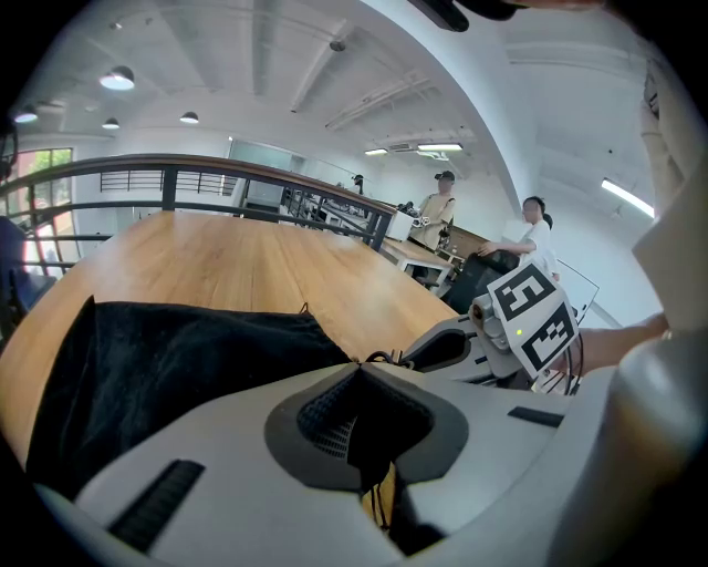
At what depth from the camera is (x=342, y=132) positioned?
4.567 meters

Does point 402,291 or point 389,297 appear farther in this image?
point 402,291

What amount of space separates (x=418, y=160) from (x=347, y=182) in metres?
2.508

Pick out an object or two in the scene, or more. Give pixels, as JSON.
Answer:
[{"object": "railing", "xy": [167, 176]}]

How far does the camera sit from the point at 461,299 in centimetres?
113.3

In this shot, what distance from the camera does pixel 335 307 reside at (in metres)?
0.313

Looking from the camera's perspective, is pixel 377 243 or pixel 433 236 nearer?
pixel 377 243

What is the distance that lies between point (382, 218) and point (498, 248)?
2.881 ft

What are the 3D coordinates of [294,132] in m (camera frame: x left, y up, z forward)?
(1.901, 4.690, 4.101)

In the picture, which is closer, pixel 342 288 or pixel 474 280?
pixel 342 288

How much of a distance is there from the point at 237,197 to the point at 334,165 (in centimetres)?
336.1

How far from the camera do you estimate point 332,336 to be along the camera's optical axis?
246 millimetres

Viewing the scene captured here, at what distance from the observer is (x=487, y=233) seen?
3229 millimetres

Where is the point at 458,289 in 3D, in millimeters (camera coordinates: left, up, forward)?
(-800, -76, 1164)

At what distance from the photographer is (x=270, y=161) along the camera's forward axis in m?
4.428

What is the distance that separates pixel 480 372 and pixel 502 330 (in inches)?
1.80

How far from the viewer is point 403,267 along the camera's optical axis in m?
1.212

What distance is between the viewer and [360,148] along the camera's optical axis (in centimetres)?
501.9
